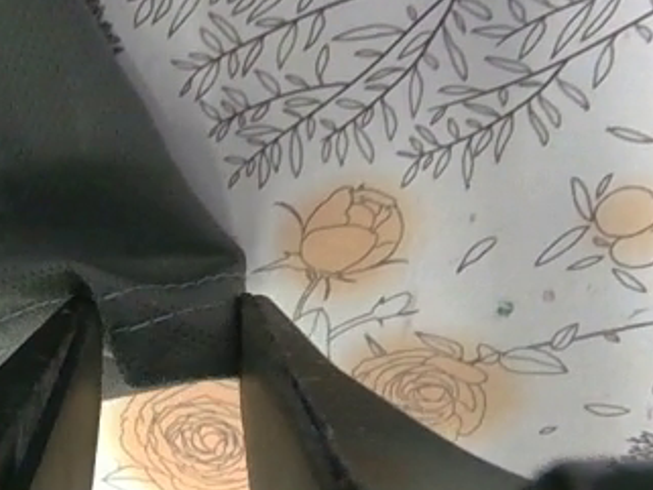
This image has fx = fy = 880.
Prompt: Which is farther away in this picture, pixel (x=361, y=430) or pixel (x=379, y=214)?
Response: pixel (x=379, y=214)

Prompt: Compared with pixel (x=613, y=430), is pixel (x=273, y=66) farther from the camera? Reply YES or NO.
Response: NO

Prompt: ok so pixel (x=265, y=375) and pixel (x=363, y=318), which one is further away from the camera in this shot
Response: pixel (x=363, y=318)

Prompt: Find the distance between pixel (x=361, y=430) and pixel (x=613, y=430). Measure in cm. Digits only.
Response: 10.1

Prompt: what depth is pixel (x=434, y=31) at
Measure in cm. Digits only.
Response: 13.3

Prompt: Based on this photo, what's the distance between pixel (x=379, y=214) and pixel (x=265, y=375)? Measure in cm. Digits only.
Response: 4.7

